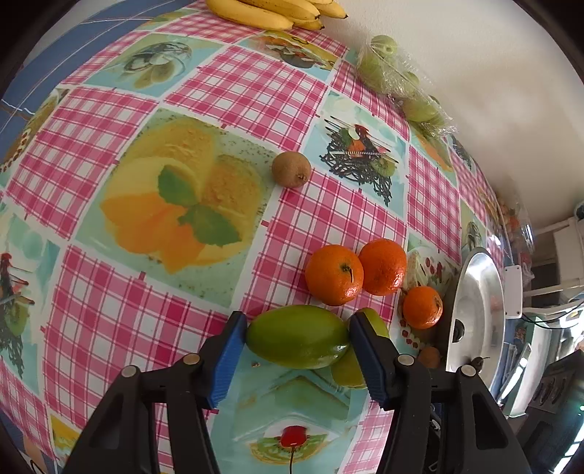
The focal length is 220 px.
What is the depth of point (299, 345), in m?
0.10
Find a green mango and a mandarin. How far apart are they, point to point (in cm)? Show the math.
Green mango: pixel (299, 336), depth ~ 10.4 cm
Mandarin: pixel (333, 274), depth ~ 12.4 cm
Difference across the image ~ 3.5 cm
Depth difference = 12.4 - 10.4 = 2.0 cm
Distance = sqrt(difference across the image**2 + depth difference**2) = sqrt(3.5**2 + 2.0**2) = 4.0 cm
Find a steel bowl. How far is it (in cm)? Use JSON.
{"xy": [473, 316], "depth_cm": 23.8}
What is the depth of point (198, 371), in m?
0.07
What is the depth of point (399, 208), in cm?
19.8
